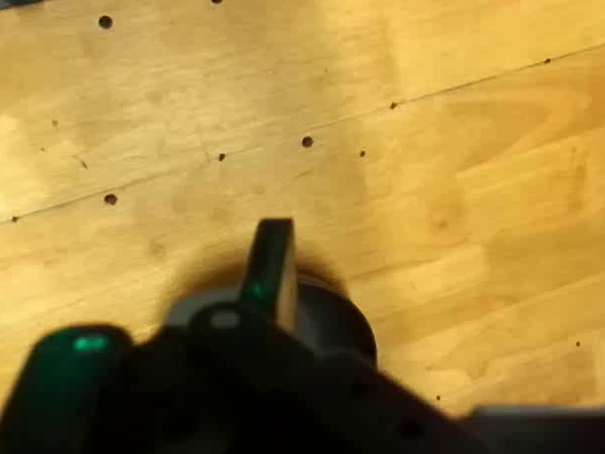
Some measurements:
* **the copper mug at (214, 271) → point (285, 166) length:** Not in this picture
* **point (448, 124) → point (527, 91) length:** 77 millimeters
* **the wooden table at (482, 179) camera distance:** 637 millimeters
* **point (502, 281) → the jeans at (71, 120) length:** No jeans visible
